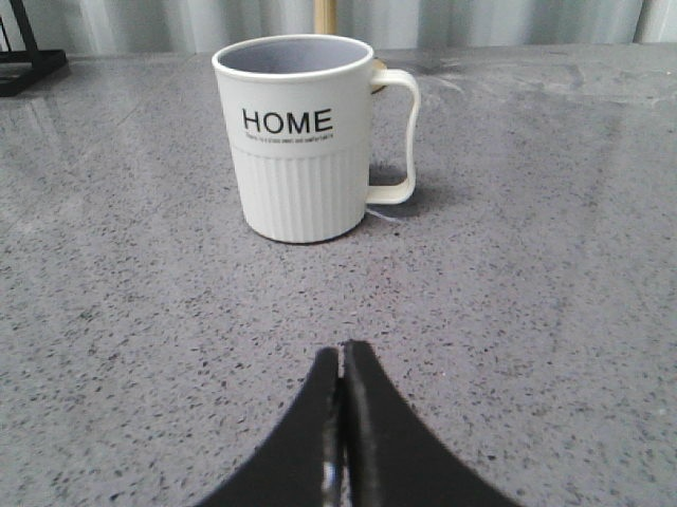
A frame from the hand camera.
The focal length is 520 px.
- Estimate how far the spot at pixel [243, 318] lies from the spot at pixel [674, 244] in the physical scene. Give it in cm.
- 23.7 cm
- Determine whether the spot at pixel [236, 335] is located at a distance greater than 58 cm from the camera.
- no
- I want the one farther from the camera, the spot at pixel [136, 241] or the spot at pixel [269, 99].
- the spot at pixel [136, 241]
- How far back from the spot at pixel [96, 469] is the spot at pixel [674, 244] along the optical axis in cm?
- 10.4 cm
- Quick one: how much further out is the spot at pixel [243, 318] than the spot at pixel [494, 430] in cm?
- 5.3 cm
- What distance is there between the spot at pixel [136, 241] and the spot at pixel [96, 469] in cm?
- 14.7 cm
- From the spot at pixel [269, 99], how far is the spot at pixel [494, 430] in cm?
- 17.3 cm
